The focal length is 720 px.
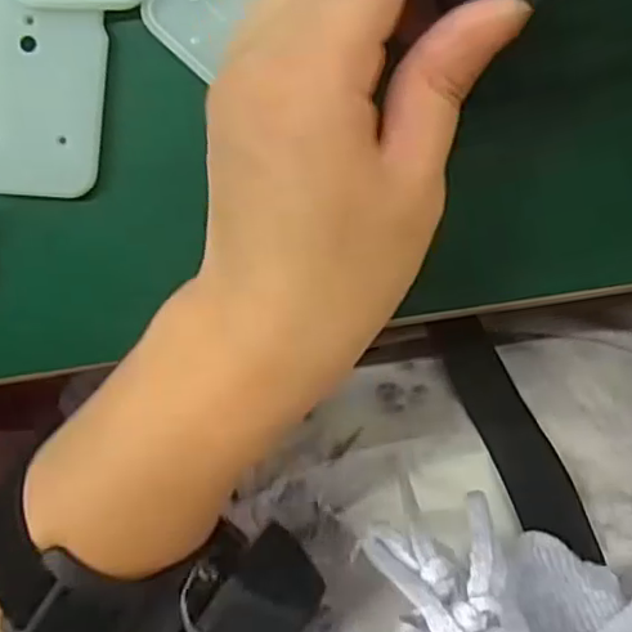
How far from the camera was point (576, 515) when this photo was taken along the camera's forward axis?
0.26 metres

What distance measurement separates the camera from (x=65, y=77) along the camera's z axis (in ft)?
0.73

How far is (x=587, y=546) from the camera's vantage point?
0.26 metres

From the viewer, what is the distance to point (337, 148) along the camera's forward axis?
0.16 meters

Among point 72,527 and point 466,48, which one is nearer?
point 466,48

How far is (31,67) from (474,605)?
0.20 meters

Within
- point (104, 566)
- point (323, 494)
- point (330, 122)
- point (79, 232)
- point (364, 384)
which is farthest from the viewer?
point (364, 384)

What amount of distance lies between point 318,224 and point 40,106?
11.5 cm

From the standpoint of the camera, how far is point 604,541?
0.27 meters

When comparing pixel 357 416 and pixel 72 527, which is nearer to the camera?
pixel 72 527

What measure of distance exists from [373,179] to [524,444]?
160 millimetres

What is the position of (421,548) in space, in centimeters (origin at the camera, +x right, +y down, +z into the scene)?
(3.1, 6.8, 21.8)

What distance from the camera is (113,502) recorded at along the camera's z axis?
0.20 m

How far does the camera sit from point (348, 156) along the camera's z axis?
0.533 feet

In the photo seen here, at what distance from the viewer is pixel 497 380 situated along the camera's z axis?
0.31m

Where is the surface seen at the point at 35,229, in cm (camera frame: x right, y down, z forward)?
(-9.2, -2.9, 23.7)

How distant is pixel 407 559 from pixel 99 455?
0.307 ft

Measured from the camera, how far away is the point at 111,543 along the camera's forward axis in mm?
201

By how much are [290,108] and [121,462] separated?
0.347 feet

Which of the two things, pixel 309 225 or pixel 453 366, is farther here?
pixel 453 366

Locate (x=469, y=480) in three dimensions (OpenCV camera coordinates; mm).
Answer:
(59, 62, 281)

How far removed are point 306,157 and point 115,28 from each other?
0.10 metres

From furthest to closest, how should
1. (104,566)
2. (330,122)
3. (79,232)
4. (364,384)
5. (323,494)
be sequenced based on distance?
(364,384), (323,494), (79,232), (104,566), (330,122)
